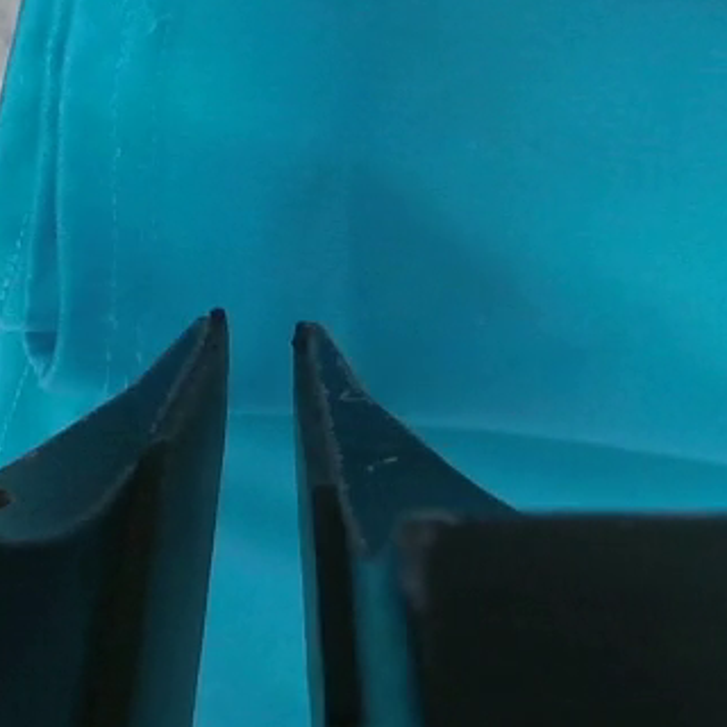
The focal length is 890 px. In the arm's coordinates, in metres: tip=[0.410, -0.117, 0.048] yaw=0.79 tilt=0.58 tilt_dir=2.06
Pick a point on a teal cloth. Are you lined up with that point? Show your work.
Teal cloth: at (632, 160)
Going straight down, the gripper lands at: (237, 276)
Error right in the image: about 0.081 m
Error up in the image: about 0.022 m
Image right, in the arm's axes = (cos(yaw), sin(yaw)) = (cos(0.79), sin(0.79)) = (0.704, 0.710)
Image up, in the arm's axes = (-sin(yaw), cos(yaw)) = (-0.710, 0.704)
Move = error right * image right + error up * image up = 0.081 * (0.704, 0.710) + 0.022 * (-0.710, 0.704) = (0.041, 0.073) m
Target = tip + move = (0.410, -0.117) + (0.041, 0.073) = (0.451, -0.044) m
Length of the move = sqrt(0.041^2 + 0.073^2) = 0.084 m
Lined up (within 0.02 m)? 0.084 >= 0.02, so no
